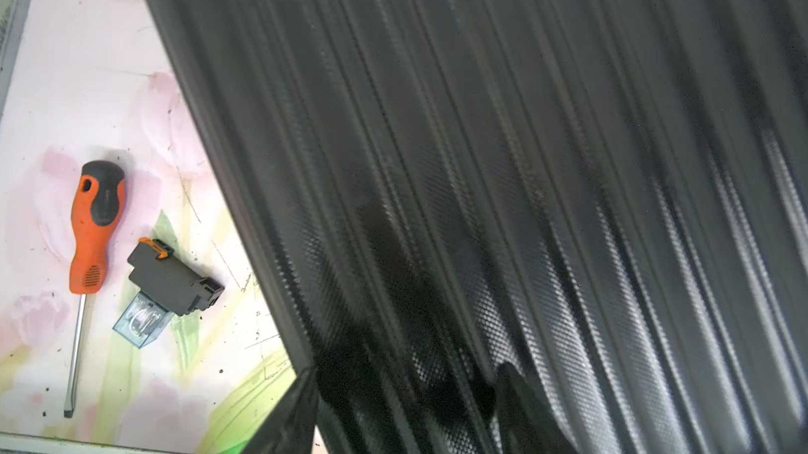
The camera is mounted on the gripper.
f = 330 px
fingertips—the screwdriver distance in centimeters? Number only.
30.0

